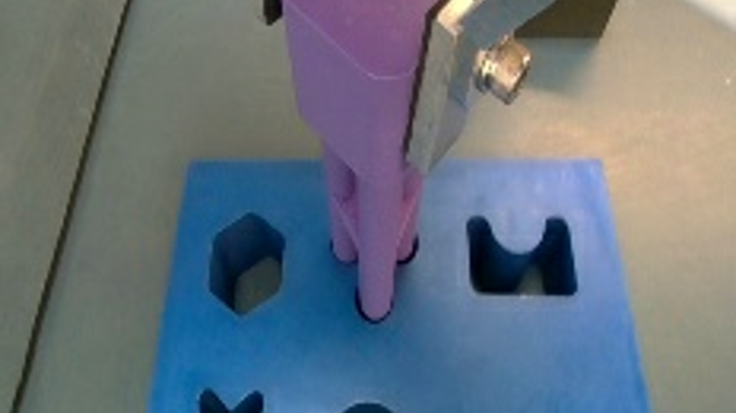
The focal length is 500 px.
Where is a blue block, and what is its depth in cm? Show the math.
Location: (467, 363)
Endpoints: (157, 363), (639, 363)
Span in pixels = 639 - 157 = 482 px
Physical span: about 22.6 cm
Distance = focal length * physical span / span in pixels = 500 * 22.6 / 482 = 23.4 cm
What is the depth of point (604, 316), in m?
0.231
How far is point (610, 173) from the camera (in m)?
0.310
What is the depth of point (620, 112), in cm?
32.6
